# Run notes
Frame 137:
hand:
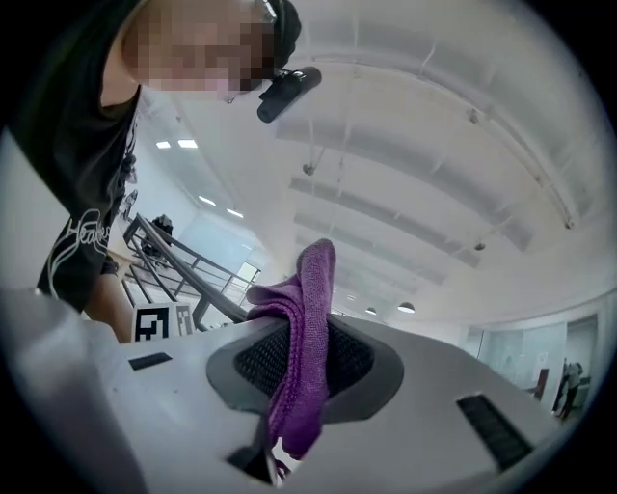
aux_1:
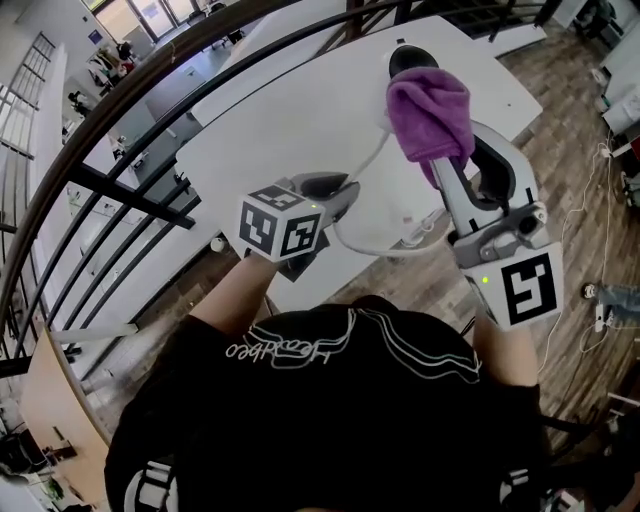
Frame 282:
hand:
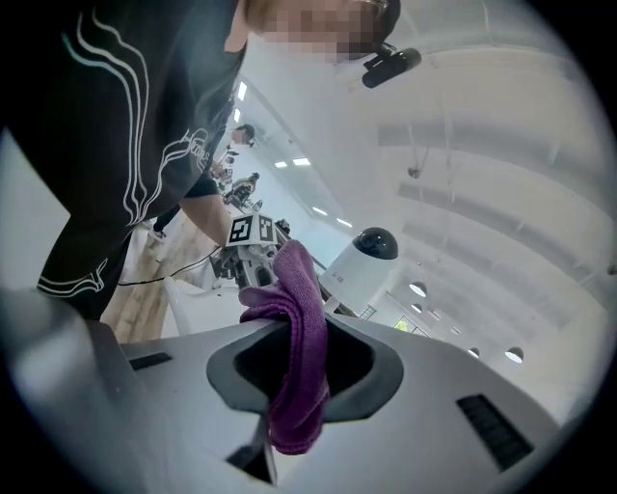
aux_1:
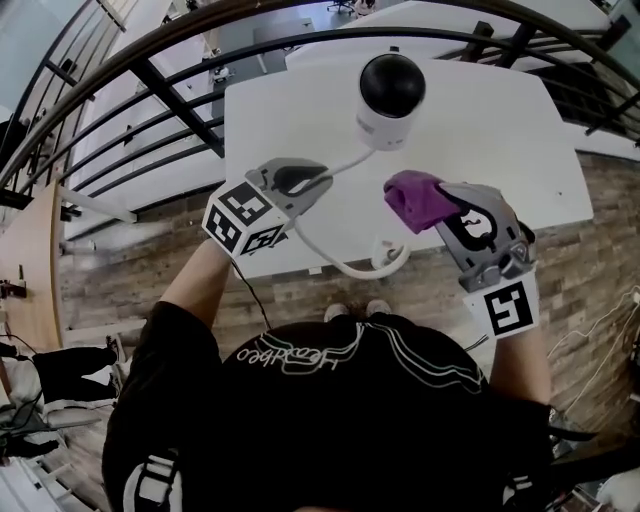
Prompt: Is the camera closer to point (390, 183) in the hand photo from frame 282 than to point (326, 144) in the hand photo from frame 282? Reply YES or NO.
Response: NO.

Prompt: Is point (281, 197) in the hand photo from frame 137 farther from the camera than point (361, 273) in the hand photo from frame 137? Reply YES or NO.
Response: NO.

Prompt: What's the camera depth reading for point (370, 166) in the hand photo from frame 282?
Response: It's about 2.91m away.

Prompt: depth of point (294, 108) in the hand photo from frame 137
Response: Maybe 2.04m.

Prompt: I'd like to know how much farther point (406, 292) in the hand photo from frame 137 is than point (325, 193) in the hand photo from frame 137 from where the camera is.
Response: 1.81m.

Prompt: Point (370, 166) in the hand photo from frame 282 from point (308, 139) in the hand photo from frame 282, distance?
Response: That's roughly 1.60m.

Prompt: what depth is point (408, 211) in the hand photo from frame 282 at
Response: Maybe 3.83m.

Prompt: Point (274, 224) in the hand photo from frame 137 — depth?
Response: Close to 4.62m.

